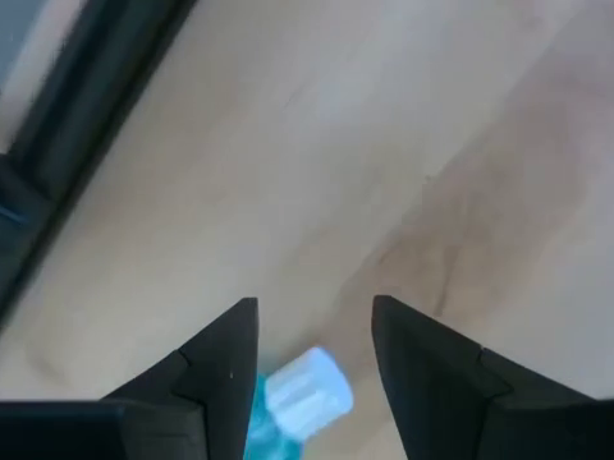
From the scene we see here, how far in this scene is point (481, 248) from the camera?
0.130 m

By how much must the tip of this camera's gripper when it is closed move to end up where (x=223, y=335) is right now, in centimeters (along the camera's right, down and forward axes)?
(-1.9, 0.0, -3.2)

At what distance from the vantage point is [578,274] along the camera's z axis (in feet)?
0.420

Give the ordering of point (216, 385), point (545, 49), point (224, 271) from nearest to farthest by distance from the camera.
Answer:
point (216, 385) → point (545, 49) → point (224, 271)

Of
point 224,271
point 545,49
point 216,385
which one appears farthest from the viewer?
point 224,271

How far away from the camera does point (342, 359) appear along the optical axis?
0.468ft

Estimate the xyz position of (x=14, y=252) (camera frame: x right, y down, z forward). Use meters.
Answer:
(-0.097, 0.007, 0.131)

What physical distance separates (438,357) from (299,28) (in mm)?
101

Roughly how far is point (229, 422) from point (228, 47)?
0.109 meters

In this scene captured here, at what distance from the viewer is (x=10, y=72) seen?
138 millimetres

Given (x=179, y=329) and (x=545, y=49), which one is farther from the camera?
(x=179, y=329)

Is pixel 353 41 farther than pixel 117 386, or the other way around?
pixel 117 386

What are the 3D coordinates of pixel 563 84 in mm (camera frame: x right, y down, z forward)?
(71, -41, 120)

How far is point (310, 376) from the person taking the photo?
13.6cm

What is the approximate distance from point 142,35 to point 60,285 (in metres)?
0.096

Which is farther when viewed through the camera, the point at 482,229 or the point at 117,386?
the point at 117,386

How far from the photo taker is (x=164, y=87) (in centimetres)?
13.3

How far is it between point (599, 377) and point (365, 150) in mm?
101

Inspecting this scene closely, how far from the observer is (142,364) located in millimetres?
153

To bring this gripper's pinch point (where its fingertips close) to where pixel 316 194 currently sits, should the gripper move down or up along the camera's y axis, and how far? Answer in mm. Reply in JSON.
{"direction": "up", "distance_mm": 31}

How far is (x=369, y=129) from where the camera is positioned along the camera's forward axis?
128 millimetres

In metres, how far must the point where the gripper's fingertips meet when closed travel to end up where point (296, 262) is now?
0.031

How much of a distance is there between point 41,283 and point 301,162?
0.363 ft

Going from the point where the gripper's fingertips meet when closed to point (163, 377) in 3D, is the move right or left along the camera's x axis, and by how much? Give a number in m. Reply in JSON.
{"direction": "left", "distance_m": 0.025}

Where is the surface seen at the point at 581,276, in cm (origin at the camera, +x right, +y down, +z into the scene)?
(8.2, 1.4, 12.8)

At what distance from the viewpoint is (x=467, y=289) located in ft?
0.436

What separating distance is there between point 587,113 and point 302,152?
0.267 feet
